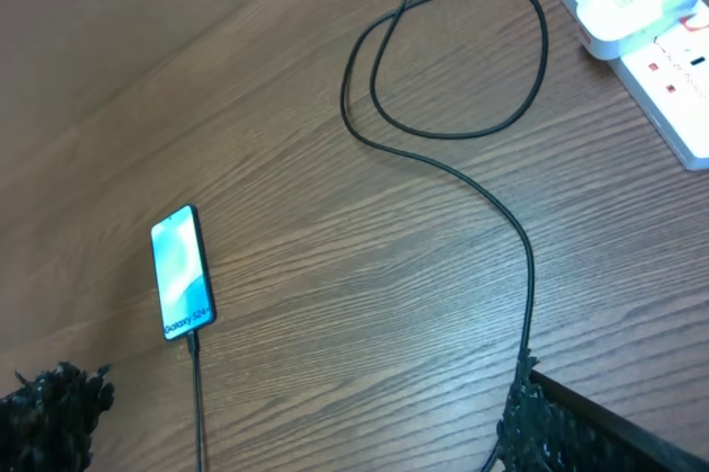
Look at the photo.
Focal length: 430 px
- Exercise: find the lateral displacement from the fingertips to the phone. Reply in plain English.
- Estimate: 5.7 in to the left.
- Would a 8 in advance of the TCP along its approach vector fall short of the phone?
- Yes
